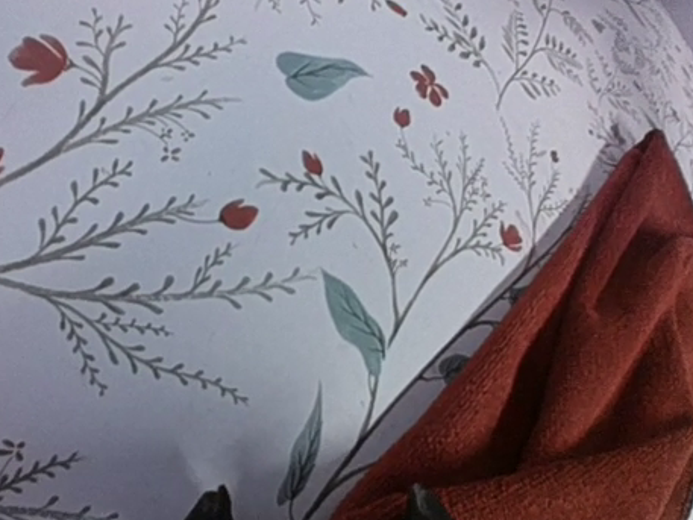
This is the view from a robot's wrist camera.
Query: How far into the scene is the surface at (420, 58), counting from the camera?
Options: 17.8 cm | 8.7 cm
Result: 17.8 cm
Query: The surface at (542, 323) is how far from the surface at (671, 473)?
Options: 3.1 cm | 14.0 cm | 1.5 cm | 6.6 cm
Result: 6.6 cm
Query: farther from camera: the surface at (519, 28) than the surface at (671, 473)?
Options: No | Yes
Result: Yes
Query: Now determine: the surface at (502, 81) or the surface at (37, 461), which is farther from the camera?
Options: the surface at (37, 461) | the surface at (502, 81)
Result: the surface at (502, 81)
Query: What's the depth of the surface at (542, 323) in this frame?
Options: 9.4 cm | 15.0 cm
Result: 15.0 cm
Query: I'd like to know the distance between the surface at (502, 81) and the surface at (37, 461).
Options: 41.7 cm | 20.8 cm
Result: 20.8 cm
